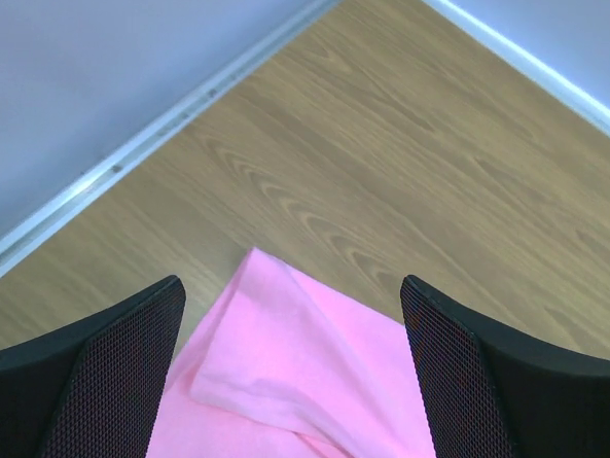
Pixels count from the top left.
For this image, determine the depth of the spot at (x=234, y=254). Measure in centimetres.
33.3 centimetres
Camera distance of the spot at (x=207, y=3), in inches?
14.4 inches
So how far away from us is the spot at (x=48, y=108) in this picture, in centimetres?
30.1 centimetres
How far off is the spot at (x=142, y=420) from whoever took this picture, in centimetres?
11.3 centimetres
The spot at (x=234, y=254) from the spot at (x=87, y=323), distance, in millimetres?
235 millimetres
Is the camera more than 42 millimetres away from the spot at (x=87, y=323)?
yes
